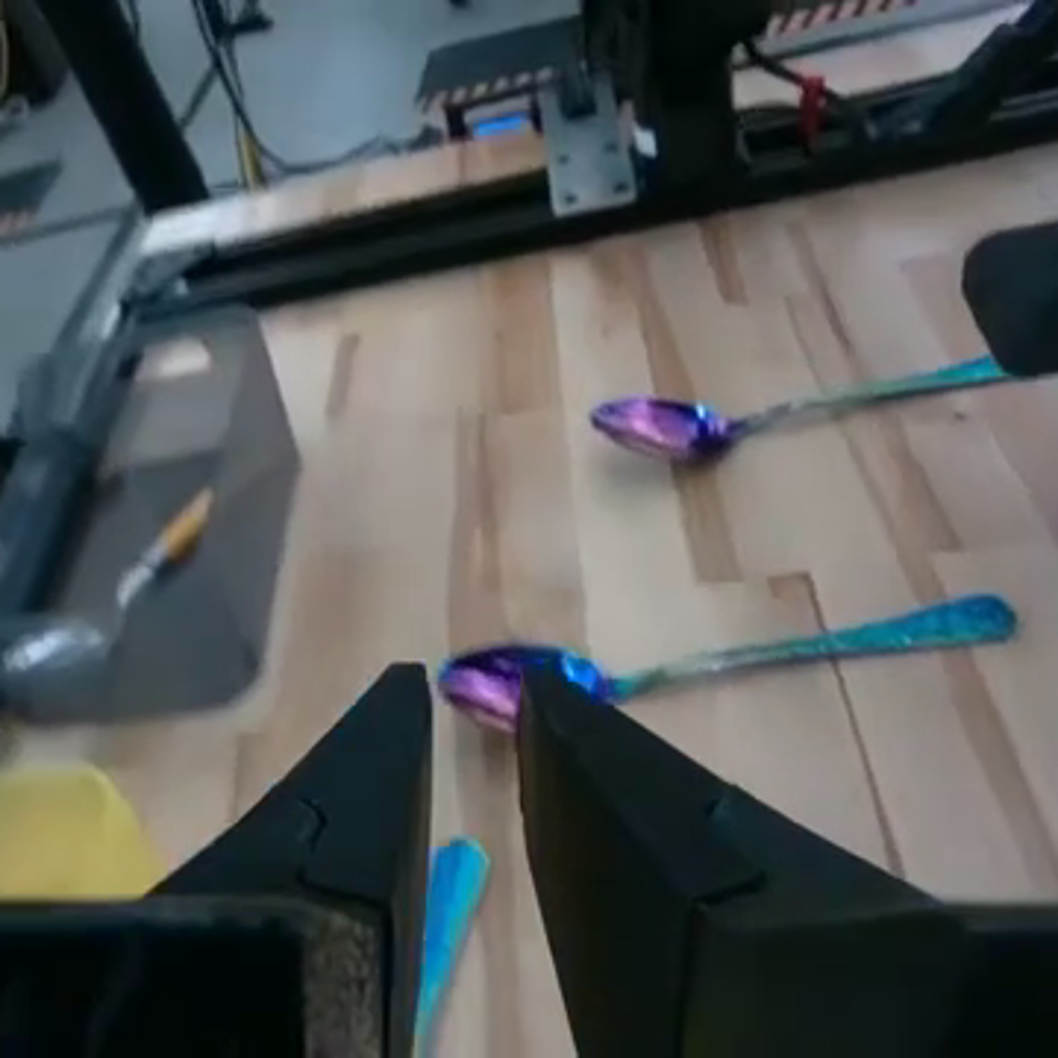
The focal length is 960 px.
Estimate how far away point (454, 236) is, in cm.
59.4
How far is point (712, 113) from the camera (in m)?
0.528
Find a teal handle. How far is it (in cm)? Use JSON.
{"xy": [962, 621], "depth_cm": 33.6}
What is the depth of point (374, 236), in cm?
63.1
